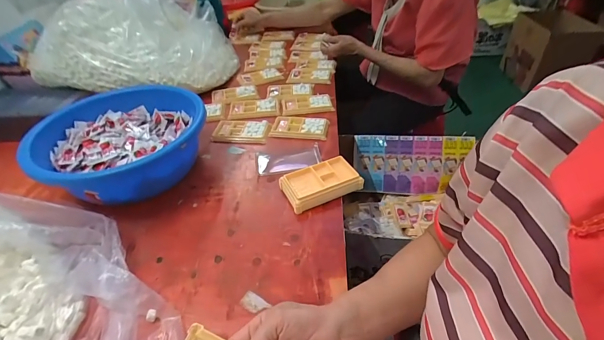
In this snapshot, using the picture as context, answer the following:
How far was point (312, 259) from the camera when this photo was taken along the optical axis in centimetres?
47.3

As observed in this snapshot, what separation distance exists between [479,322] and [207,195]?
19.25 inches

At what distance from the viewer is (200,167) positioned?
0.65m

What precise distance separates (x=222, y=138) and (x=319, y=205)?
317 mm

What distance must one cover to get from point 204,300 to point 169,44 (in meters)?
0.75

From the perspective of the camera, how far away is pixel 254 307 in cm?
41.8

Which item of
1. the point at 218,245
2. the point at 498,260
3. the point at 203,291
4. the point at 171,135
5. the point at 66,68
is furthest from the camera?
the point at 66,68

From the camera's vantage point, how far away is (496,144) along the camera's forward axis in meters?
0.23

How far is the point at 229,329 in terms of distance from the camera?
15.78 inches

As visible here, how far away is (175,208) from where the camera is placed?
57.1 cm

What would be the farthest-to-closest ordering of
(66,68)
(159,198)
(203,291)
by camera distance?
(66,68)
(159,198)
(203,291)

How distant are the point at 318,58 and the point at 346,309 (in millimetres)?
906

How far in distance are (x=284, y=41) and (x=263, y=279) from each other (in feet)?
3.35

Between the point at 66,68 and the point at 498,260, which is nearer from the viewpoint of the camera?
the point at 498,260

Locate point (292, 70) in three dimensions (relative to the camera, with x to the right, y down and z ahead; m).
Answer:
(-0.030, -0.328, 0.996)

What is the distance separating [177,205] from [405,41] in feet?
3.04

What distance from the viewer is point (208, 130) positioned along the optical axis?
0.75 meters

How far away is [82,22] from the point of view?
857 millimetres

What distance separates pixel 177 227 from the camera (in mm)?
537

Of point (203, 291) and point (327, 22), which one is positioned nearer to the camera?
point (203, 291)

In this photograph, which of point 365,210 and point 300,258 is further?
point 365,210

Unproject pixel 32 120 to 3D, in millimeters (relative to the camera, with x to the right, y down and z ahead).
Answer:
(-650, -119, 731)

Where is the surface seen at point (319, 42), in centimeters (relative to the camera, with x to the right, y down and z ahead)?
(6.3, -47.3, 112.5)
